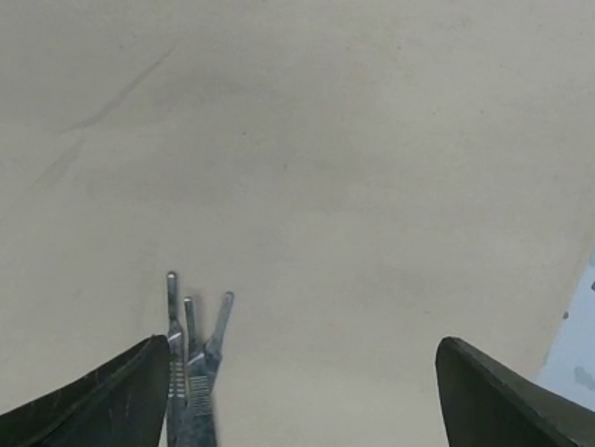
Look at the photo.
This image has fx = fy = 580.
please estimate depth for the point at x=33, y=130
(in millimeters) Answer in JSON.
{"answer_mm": 241}
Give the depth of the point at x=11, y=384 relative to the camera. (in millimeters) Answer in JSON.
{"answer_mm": 278}
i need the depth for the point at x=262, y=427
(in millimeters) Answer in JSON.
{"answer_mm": 288}
